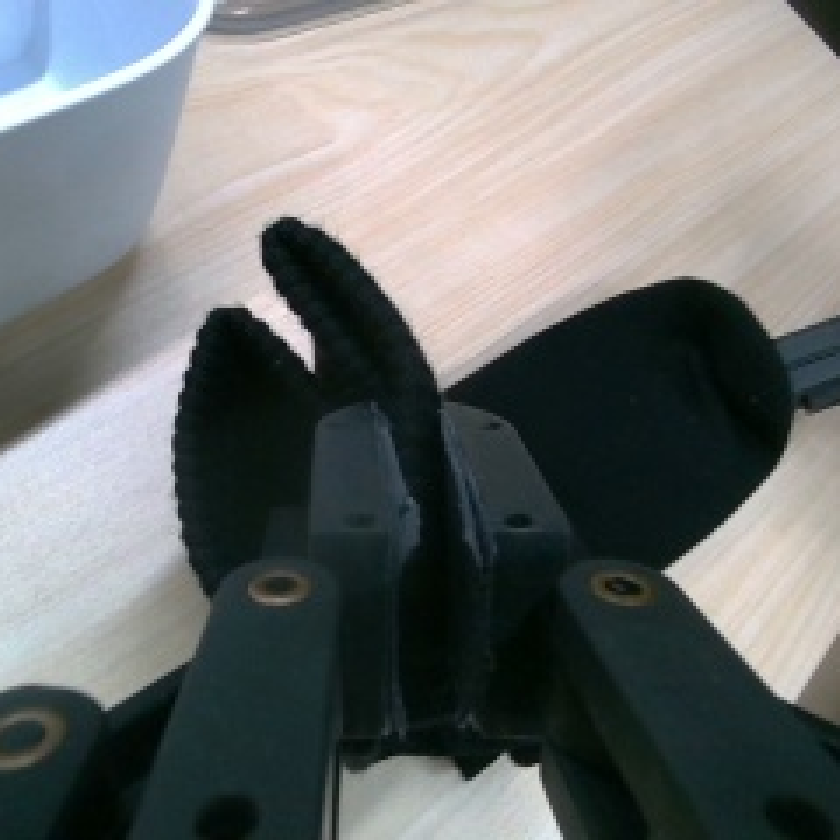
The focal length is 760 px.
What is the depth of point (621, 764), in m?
0.059
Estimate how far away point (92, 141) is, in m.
0.140
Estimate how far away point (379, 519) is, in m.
0.078
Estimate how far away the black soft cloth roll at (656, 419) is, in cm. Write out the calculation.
Real span ≈ 8.1 cm
Edge pixels: (570, 321), (734, 507)
Span in the image = sqrt((734 - 570)^2 + (507 - 321)^2) = 248 px
Depth = focal length * real span / span in the image = 760 * 8.1 / 248 = 24.8 cm
